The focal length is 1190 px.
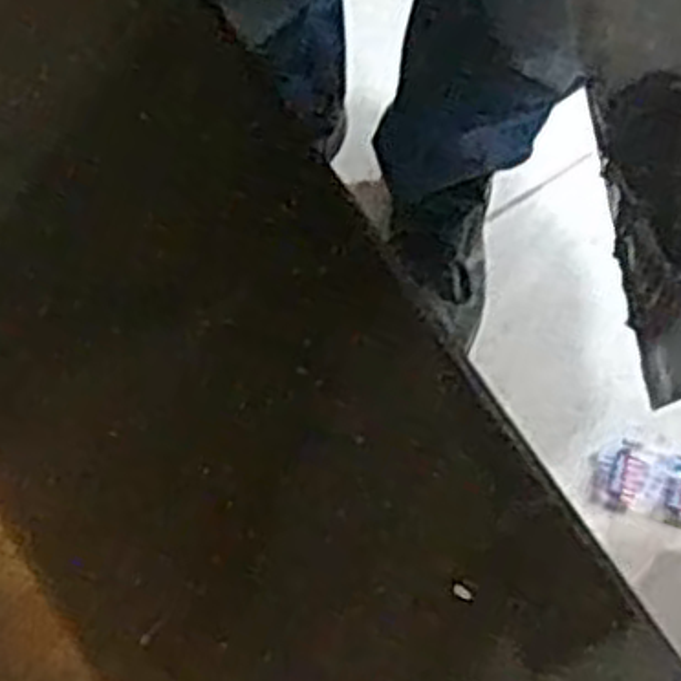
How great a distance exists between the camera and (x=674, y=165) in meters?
0.273

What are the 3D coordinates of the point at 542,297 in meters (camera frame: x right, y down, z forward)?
(0.217, -0.048, 1.278)

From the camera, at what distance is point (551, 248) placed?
50.43 inches

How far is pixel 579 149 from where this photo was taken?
128.7cm

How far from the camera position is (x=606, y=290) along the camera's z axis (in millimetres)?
1288

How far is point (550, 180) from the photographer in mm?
1280

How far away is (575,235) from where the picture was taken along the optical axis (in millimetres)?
1282

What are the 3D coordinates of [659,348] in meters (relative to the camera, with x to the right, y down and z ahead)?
(0.073, 0.001, 0.276)

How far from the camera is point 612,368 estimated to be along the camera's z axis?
1.269 m

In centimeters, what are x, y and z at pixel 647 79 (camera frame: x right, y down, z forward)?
(7.1, -6.1, 27.3)

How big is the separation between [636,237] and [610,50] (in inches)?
1.75

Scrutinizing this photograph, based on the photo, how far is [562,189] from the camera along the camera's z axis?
1283mm

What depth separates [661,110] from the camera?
0.897 ft
